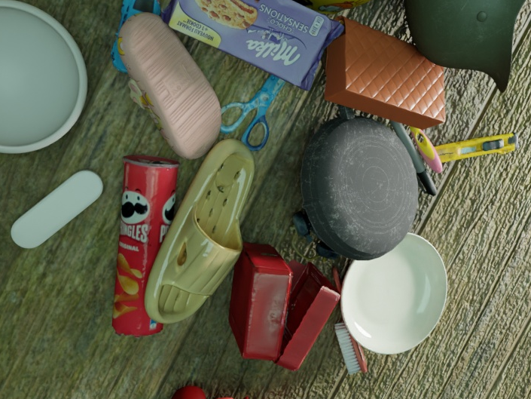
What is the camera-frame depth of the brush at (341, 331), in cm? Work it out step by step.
Edges: (332, 269), (364, 373)
Real size across the line of sight ≈ 16.2 cm
Size in the image = √((364 - 332)² + (373 - 269)²) = 109 px
Focal length ≈ 690 px
Depth = focal length × real size / size in the image = 690 × 16.2 / 109 = 102.6 cm
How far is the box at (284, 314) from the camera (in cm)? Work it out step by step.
Edges: (294, 260), (250, 358)
Real size across the line of sight ≈ 14.4 cm
Size in the image = √((294 - 250)² + (358 - 260)²) = 107 px
Depth = focal length × real size / size in the image = 690 × 14.4 / 107 = 92.9 cm
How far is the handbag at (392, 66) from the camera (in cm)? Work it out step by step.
Edges: (325, 56), (444, 92)
Real size across the line of sight ≈ 16.7 cm
Size in the image = √((444 - 325)² + (92 - 56)²) = 124 px
Depth = focal length × real size / size in the image = 690 × 16.7 / 124 = 92.9 cm
